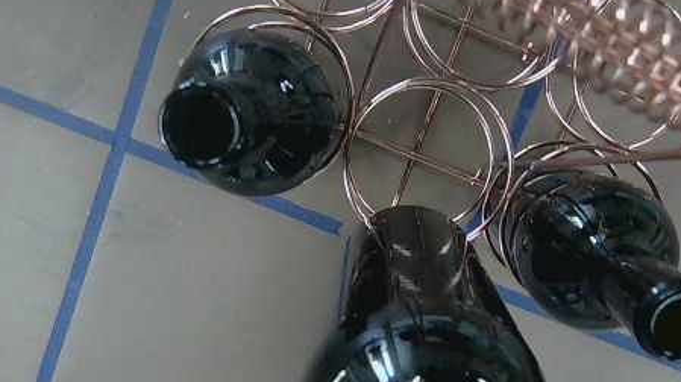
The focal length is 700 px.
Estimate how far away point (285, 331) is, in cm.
49.0
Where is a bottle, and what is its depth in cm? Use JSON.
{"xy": [249, 118], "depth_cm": 21.8}
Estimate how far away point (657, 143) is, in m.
0.464
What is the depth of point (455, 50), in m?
0.446
